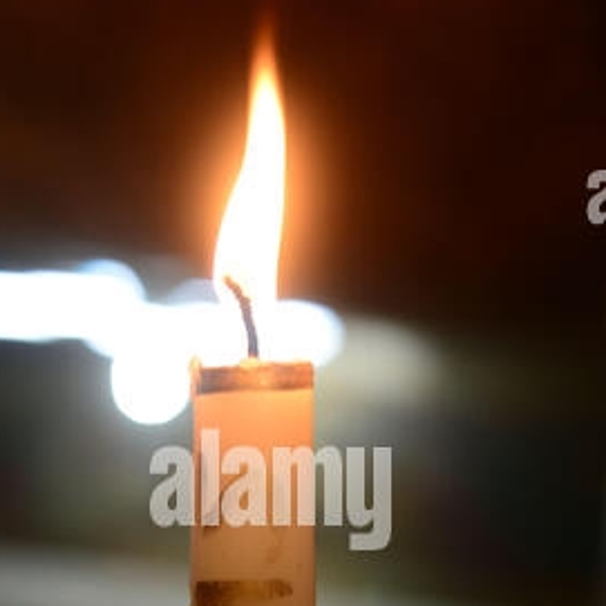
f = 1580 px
At full length, the candle flame measures close to two inches.
As far as I can tell, the candle wick is eleven inches from the camera.
